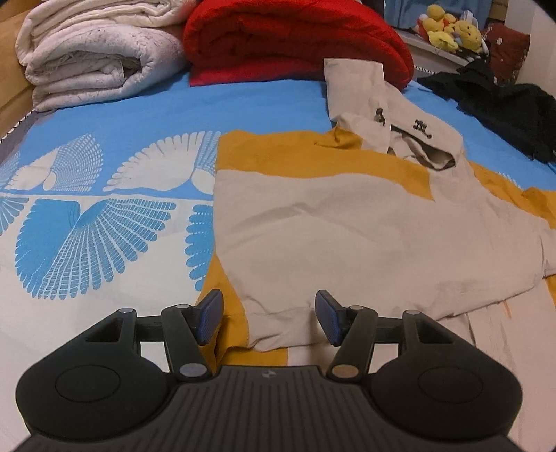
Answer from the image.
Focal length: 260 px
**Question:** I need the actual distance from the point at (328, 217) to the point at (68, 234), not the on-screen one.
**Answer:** 348 millimeters

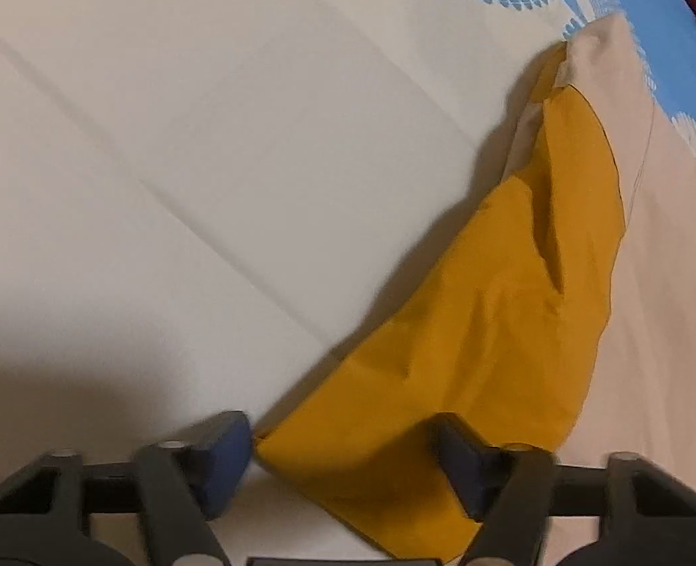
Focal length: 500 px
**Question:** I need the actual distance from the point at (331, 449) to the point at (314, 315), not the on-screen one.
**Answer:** 56 millimeters

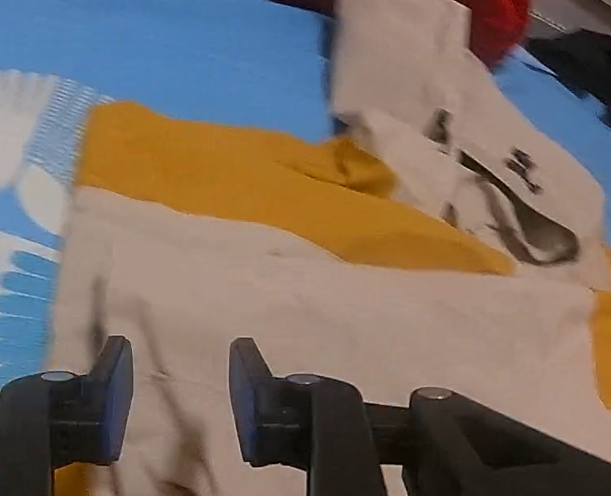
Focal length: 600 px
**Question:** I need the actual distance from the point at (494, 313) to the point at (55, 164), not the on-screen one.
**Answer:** 304 millimeters

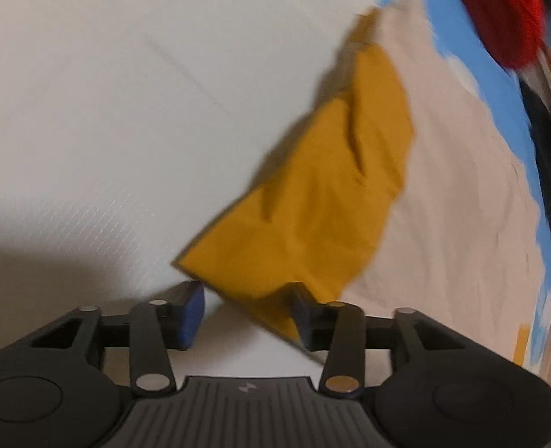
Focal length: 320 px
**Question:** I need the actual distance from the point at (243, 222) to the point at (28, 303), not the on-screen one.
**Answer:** 122 millimeters

